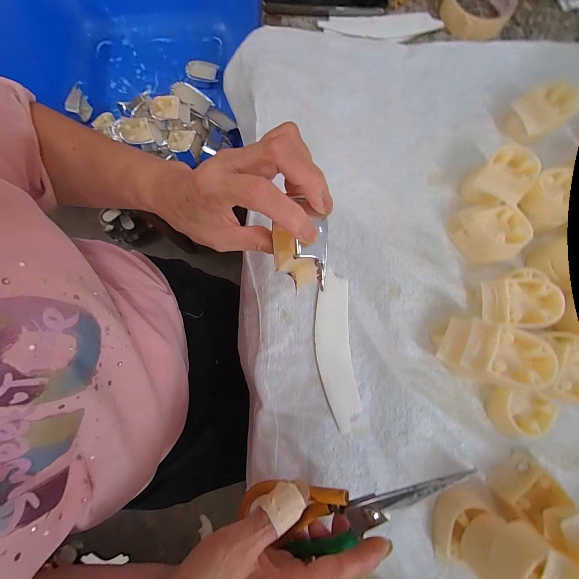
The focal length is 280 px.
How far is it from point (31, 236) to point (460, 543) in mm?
396

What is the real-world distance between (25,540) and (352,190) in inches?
14.22

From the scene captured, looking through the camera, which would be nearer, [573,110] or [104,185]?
[104,185]

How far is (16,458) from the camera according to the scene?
0.519 feet

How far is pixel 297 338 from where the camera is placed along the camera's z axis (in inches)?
11.09

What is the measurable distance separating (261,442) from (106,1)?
0.921 metres

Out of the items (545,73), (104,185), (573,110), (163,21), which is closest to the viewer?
(104,185)

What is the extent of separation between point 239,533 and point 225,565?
0.015 m

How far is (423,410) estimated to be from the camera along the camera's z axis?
26.5 cm

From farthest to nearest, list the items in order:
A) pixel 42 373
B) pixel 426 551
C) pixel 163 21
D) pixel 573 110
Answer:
pixel 163 21 > pixel 573 110 > pixel 426 551 > pixel 42 373

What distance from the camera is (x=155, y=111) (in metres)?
0.465

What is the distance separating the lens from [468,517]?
0.233m

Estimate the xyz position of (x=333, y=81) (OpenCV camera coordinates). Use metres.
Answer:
(0.053, -0.249, 0.331)

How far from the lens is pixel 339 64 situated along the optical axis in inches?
13.16

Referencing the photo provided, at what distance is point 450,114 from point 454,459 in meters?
0.388

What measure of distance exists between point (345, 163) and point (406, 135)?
0.094 meters

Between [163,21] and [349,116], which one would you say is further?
[163,21]

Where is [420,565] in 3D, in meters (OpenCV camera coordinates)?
(0.115, 0.243, 0.241)

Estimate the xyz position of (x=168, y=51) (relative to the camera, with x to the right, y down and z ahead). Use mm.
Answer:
(-289, -565, 662)

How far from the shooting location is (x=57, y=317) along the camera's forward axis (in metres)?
0.167

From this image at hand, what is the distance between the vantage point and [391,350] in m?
0.278

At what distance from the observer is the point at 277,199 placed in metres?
0.151

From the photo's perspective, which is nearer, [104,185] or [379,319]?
[104,185]
